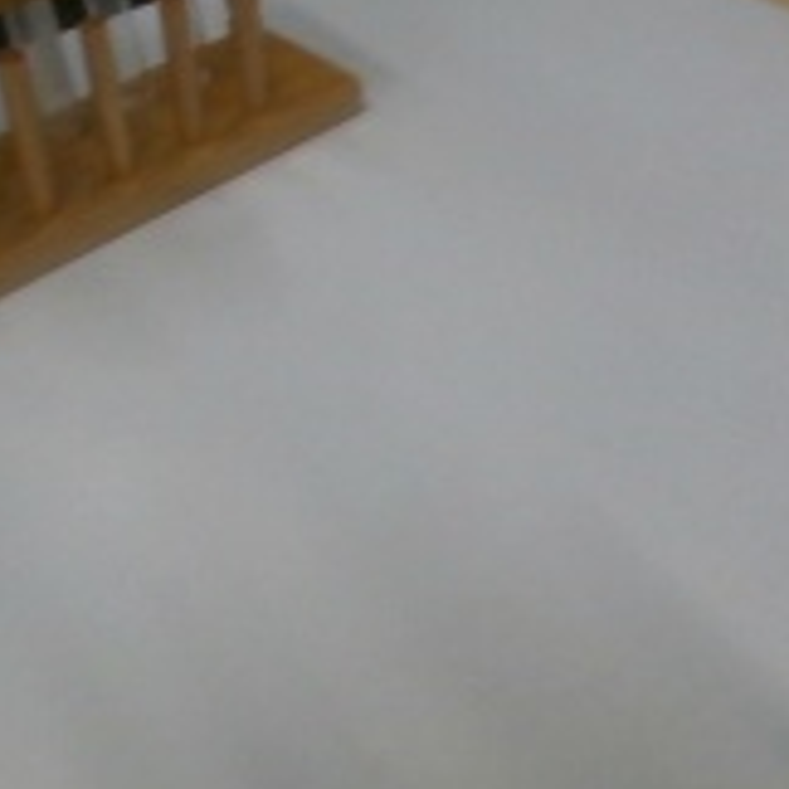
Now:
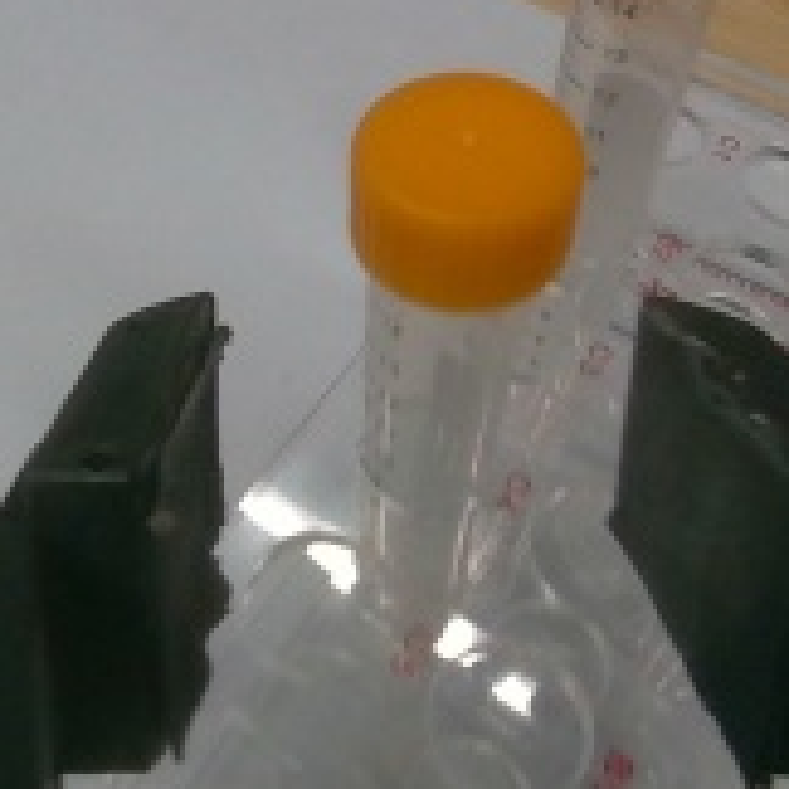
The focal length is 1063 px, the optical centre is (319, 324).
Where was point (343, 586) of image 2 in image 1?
out of view
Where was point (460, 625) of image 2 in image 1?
out of view
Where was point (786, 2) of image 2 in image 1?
out of view
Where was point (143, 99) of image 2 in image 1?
out of view
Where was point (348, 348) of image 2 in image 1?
out of view
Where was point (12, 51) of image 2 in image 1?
out of view
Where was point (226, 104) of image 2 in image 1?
out of view
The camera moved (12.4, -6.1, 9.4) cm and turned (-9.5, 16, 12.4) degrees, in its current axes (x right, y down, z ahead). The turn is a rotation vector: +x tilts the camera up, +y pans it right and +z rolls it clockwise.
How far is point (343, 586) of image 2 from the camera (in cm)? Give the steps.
In image 1: out of view, so can't triangulate
Depth by eye ≈ 12.4 cm
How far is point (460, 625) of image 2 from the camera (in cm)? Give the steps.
In image 1: out of view, so can't triangulate
Depth by eye ≈ 12.1 cm
